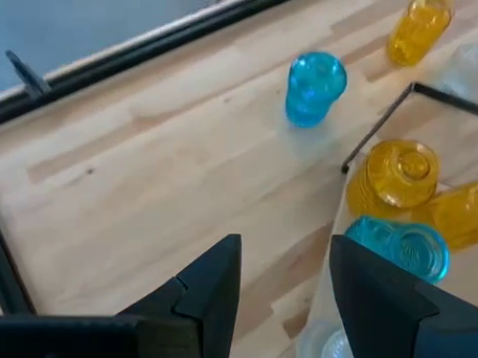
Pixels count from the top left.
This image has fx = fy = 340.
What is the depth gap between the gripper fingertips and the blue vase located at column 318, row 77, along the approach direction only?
Roughly 0.311 meters
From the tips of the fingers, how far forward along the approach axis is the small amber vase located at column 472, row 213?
Roughly 0.185 meters
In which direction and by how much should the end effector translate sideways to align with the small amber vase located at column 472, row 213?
0.183 meters to the right
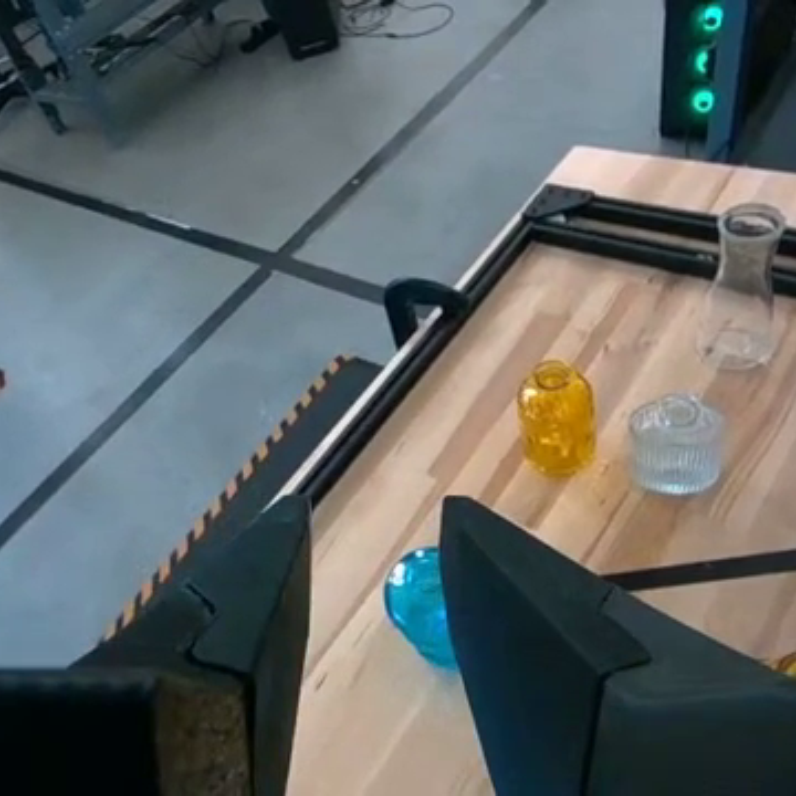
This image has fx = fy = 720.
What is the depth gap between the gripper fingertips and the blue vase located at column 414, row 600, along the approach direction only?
Roughly 0.317 meters
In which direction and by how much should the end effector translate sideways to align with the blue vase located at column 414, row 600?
0.054 meters to the right
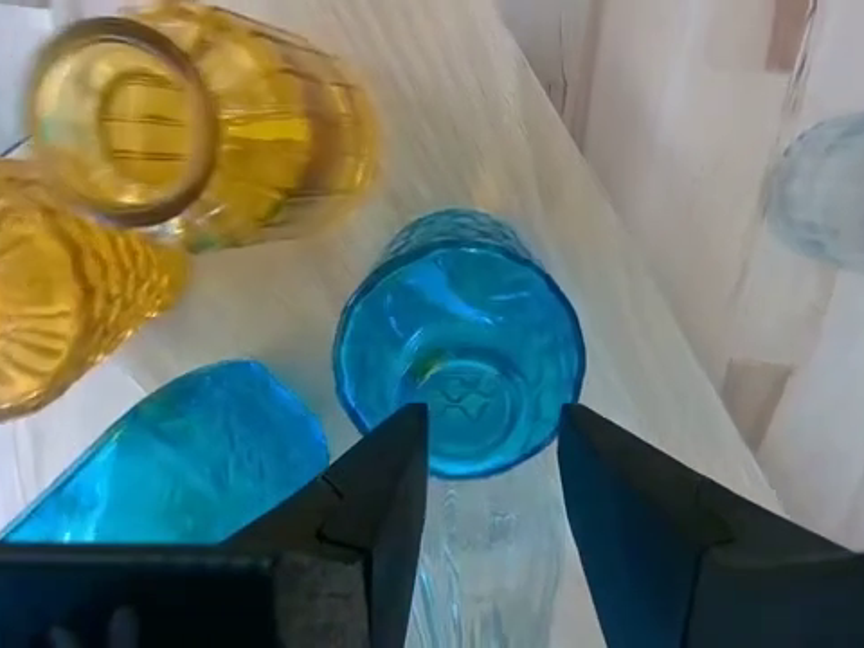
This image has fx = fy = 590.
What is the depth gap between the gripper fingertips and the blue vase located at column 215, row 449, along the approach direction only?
Roughly 0.041 meters
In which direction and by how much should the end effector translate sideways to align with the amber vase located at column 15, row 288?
0.114 meters to the left
